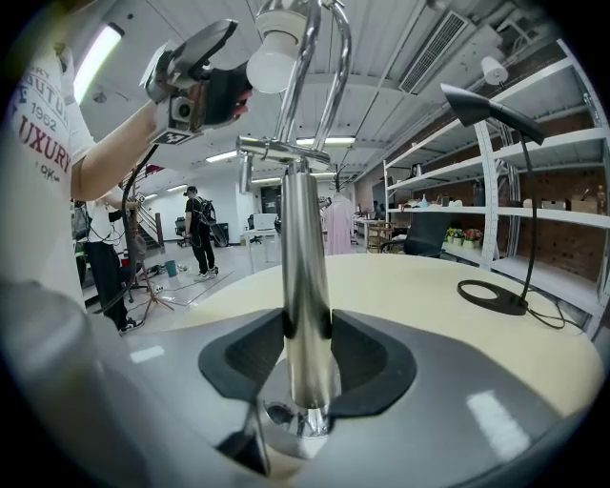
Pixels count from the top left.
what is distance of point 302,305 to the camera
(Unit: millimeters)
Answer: 93 mm
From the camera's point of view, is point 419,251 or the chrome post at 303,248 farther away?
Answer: point 419,251
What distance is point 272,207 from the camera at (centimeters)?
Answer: 441 cm
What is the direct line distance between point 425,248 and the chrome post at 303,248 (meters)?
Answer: 1.54 m
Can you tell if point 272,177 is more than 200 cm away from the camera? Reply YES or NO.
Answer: YES
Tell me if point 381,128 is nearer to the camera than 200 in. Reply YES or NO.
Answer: YES
